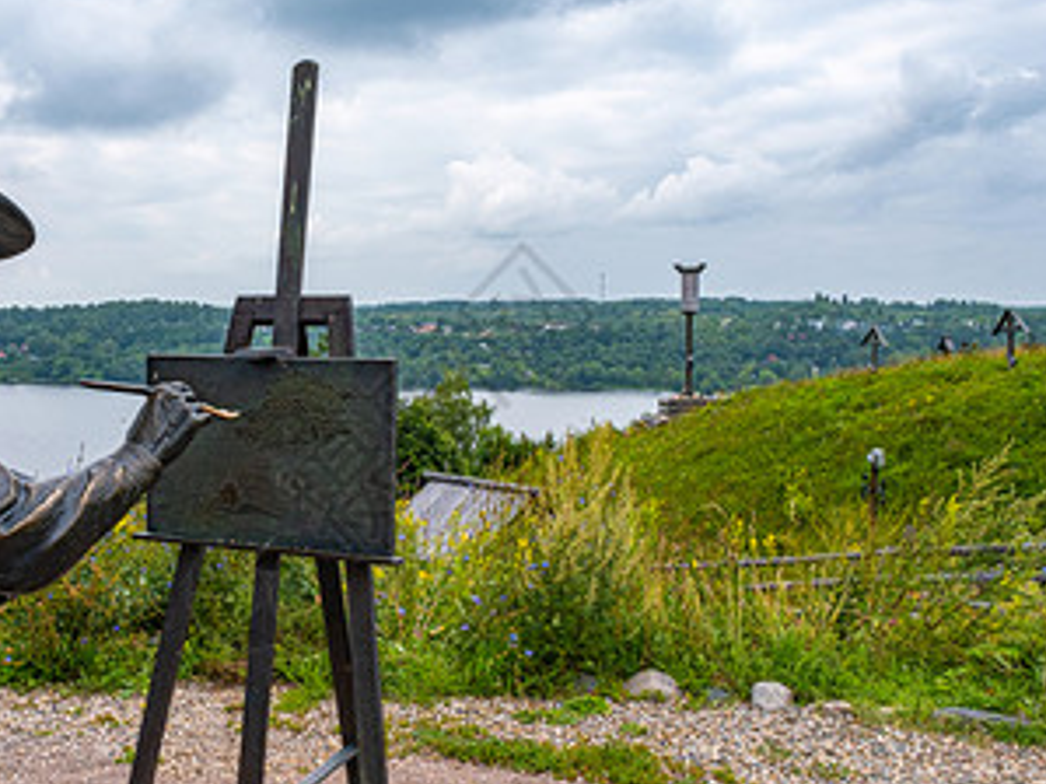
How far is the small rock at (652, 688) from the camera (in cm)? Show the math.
Edges: (624, 684), (681, 692)
Physical span ~ 33.0 cm
Span in pixels = sqrt((681 - 624)**2 + (692 - 684)**2) = 58 px
Focal length ~ 1050 px
Depth = focal length * physical span / span in pixels = 1050 * 33.0 / 58 = 597.4 cm
